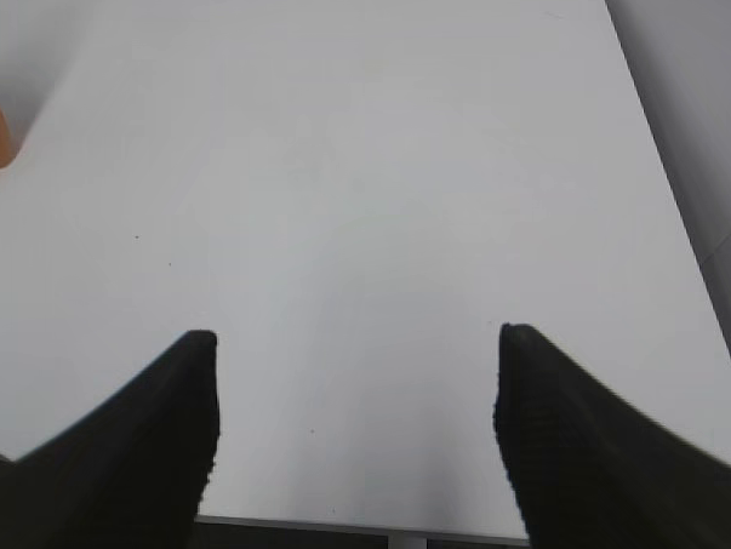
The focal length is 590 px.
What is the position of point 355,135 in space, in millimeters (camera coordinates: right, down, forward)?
(-8, -113, 479)

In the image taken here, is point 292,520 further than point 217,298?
No

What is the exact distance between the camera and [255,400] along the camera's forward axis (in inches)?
13.73

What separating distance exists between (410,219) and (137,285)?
192 millimetres

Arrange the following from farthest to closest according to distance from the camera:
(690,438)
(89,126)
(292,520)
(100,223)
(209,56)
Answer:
(209,56), (89,126), (100,223), (690,438), (292,520)

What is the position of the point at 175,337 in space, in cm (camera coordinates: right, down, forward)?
(-11.6, 3.8, 36.7)

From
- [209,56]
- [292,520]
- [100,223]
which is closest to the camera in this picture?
[292,520]

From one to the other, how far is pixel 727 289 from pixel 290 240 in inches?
13.46

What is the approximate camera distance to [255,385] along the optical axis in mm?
354

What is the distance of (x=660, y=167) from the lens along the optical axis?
0.489 meters

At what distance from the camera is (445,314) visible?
392 millimetres

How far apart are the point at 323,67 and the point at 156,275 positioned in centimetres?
24.9

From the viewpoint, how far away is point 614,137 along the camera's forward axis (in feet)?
1.660

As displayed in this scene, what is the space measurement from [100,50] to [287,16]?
0.565 feet

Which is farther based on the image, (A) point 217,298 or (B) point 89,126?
(B) point 89,126

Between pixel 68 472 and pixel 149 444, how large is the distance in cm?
1.3

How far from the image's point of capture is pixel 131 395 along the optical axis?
9.1 centimetres

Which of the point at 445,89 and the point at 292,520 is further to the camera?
the point at 445,89

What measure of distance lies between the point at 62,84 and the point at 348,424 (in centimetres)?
36.4

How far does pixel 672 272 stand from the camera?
1.406 ft

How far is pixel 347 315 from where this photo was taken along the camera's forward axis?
0.385 m

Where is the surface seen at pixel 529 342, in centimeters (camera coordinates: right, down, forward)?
(3.0, 1.2, 10.9)

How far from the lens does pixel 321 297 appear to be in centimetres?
39.1
